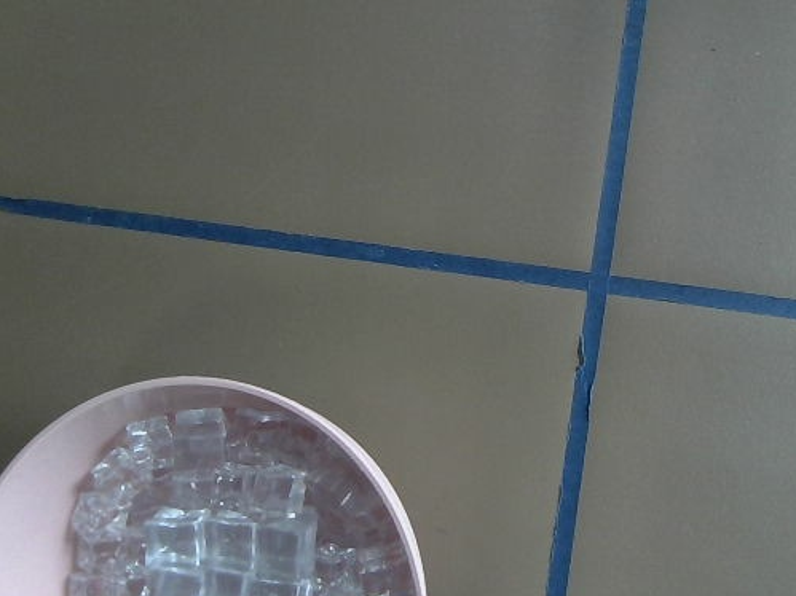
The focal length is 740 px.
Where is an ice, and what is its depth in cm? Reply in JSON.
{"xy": [286, 542], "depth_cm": 33.6}
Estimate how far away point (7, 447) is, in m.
0.414
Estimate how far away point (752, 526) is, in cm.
37.1
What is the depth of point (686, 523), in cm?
37.5
